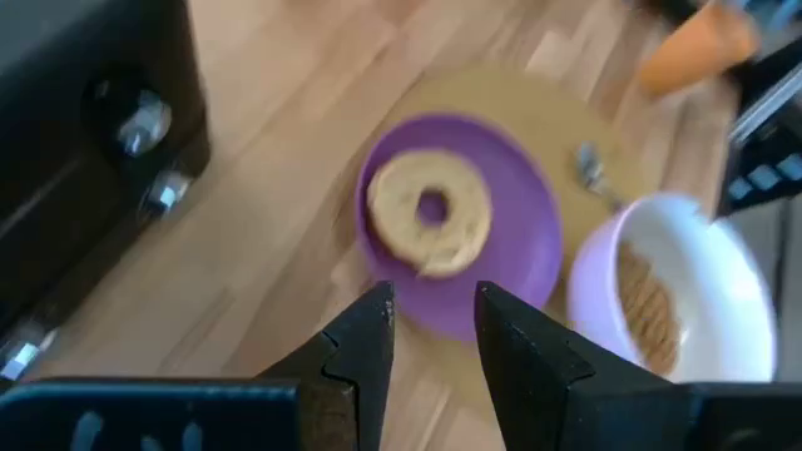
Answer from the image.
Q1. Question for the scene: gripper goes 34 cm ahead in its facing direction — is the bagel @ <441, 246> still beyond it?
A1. no

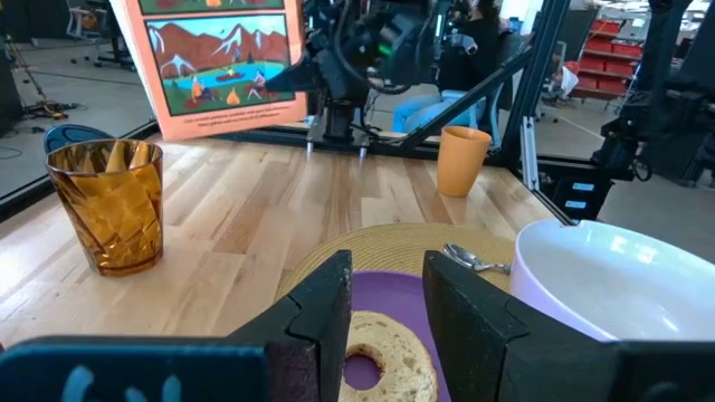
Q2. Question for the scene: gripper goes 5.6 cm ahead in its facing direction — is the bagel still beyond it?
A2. yes

